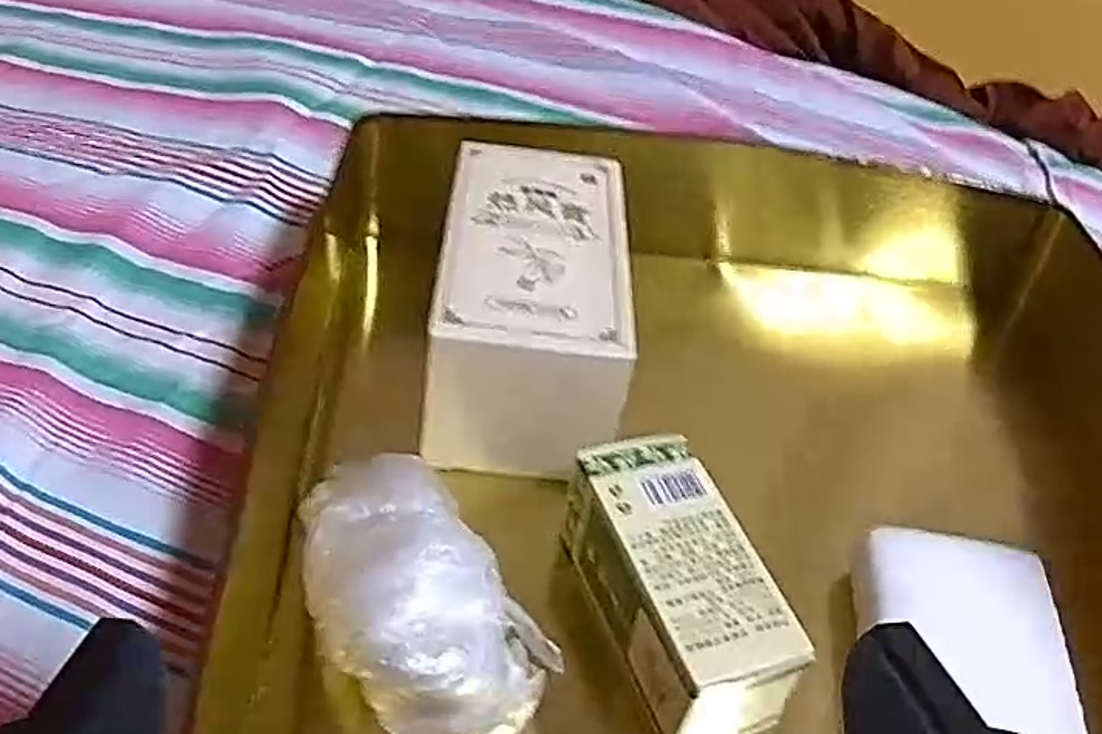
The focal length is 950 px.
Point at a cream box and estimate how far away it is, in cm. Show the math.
Location: (527, 374)
Edges: (431, 302), (633, 321)
Apparent size = sqrt((633 - 431)**2 + (321 - 302)**2) = 203 px
Physical size ~ 5.1 cm
Distance = focal length * physical size / apparent size = 950 * 5.1 / 203 = 23.9 cm
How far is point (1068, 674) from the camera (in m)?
0.200
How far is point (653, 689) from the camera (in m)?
0.200
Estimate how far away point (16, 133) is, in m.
0.381
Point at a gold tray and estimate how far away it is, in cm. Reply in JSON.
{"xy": [872, 346], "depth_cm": 32.6}
